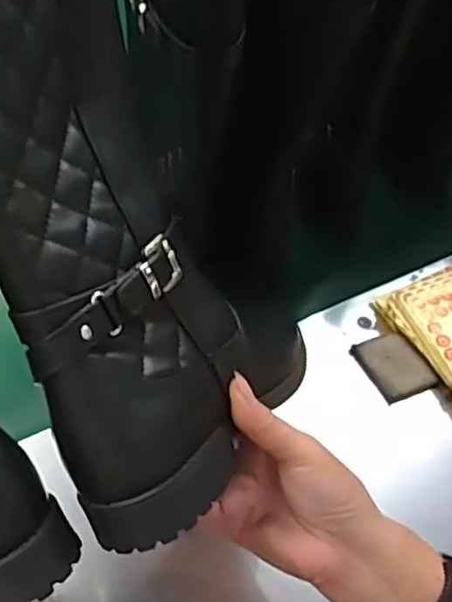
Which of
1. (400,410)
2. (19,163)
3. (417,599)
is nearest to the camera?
(19,163)

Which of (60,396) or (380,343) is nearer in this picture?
(60,396)

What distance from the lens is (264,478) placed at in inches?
14.87

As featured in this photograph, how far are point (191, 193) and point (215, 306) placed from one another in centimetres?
20.5

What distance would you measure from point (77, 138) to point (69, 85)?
0.02m

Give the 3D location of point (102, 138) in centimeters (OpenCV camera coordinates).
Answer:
(-6.1, -7.7, 31.2)

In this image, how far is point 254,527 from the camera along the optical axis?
35.6 cm

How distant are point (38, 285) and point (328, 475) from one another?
7.28 inches

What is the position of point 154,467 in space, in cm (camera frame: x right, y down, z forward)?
(-3.5, 8.1, 29.4)

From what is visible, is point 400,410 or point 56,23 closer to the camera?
point 56,23

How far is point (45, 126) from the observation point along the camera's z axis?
0.28m

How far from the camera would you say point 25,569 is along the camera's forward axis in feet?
0.88

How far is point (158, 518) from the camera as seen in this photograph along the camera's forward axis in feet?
0.95

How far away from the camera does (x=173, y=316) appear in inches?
12.68

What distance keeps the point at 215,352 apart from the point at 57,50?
160 millimetres

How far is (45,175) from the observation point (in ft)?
0.91

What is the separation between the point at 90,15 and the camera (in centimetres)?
30.9

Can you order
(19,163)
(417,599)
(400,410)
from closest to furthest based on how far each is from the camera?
1. (19,163)
2. (417,599)
3. (400,410)

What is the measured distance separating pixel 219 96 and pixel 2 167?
0.715 feet

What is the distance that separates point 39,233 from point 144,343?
72mm

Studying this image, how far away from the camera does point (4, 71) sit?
0.26 m

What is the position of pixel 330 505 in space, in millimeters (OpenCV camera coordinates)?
(55, 111, 337)

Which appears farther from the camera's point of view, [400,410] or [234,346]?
[400,410]
